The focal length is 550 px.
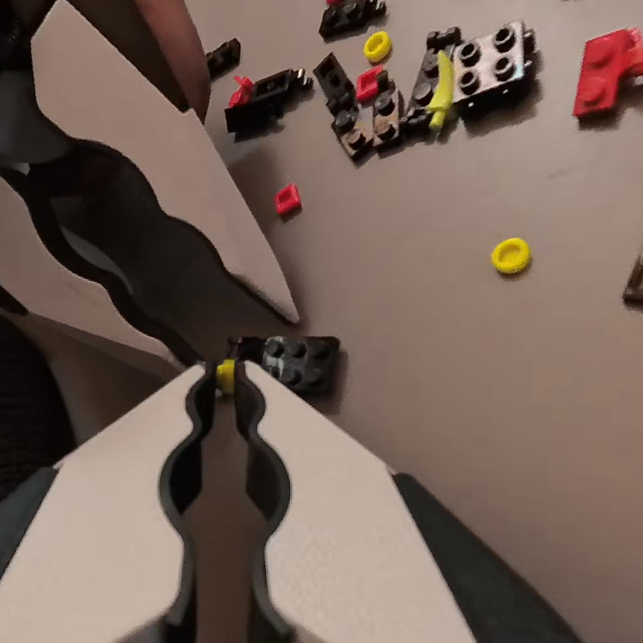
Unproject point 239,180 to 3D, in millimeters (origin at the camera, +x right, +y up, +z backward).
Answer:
(-32, 48, -208)

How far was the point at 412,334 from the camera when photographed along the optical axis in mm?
153

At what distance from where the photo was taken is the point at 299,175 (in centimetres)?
19.3

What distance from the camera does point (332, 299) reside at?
170 millimetres

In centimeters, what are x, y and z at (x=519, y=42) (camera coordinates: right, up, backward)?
(4.4, 6.4, -15.6)

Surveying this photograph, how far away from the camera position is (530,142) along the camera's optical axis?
0.509ft

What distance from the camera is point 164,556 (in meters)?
0.071

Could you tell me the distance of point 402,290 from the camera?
159 mm

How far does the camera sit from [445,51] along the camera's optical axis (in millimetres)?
174

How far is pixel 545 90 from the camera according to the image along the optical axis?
158 millimetres

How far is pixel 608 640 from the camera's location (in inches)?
4.32
